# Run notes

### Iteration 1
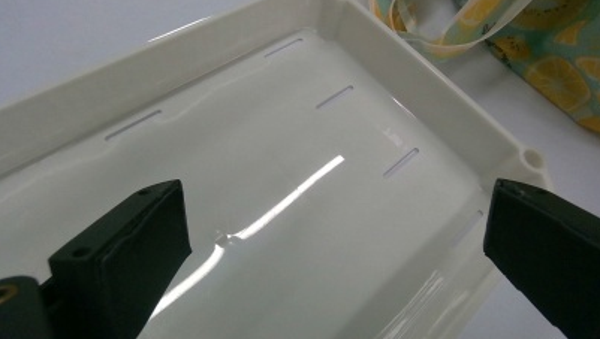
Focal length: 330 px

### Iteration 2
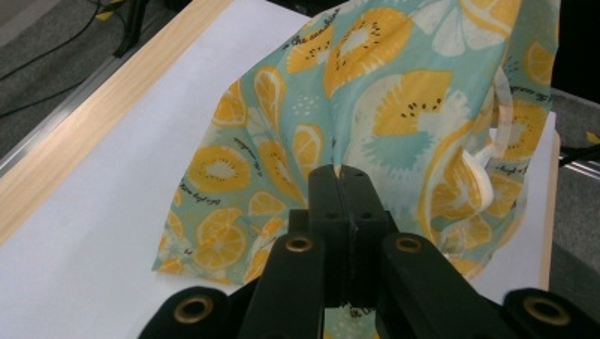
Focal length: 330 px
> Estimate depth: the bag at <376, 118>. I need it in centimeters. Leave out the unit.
11.6
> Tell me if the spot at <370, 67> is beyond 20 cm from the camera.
Nope
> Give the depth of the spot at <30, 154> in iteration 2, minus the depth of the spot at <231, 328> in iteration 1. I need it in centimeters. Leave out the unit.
20.5
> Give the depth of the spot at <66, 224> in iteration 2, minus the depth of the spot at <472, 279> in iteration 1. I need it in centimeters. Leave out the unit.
14.8
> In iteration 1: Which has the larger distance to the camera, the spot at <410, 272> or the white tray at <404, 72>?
white tray at <404, 72>
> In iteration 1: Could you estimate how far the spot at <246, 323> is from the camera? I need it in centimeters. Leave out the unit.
16.0
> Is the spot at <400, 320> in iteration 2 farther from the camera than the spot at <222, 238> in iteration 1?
Nope
